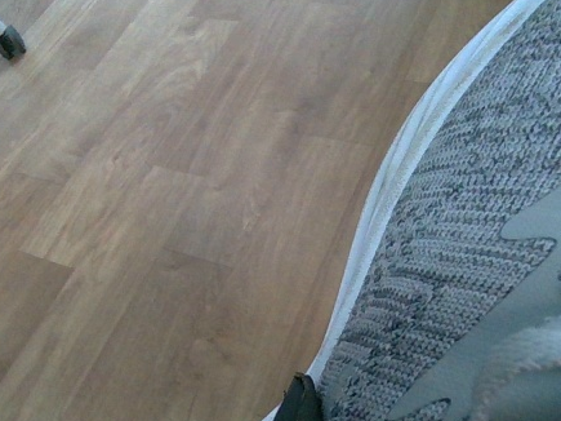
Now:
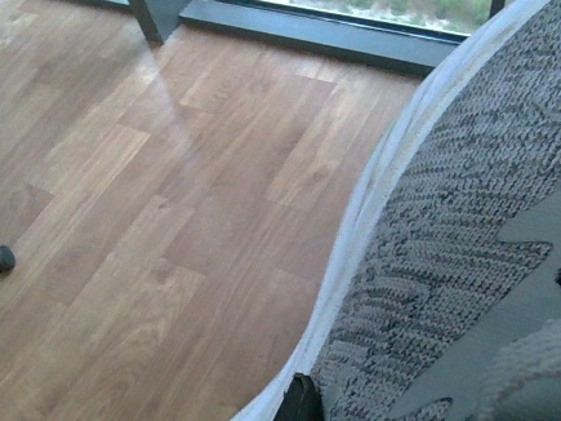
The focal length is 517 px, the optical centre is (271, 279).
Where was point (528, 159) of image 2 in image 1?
moved
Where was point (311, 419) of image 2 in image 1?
on the gripper
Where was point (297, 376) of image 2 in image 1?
on the gripper
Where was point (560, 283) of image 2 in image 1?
on the gripper
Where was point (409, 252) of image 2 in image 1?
moved
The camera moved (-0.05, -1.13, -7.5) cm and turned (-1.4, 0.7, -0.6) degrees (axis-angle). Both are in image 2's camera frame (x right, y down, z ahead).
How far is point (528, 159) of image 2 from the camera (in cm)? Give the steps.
In image 1: it moved, so can't triangulate
Estimated depth ≈ 8.7 cm
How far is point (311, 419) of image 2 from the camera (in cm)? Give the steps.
In image 1: it moves with the camera, so can't triangulate
Estimated depth ≈ 8.4 cm
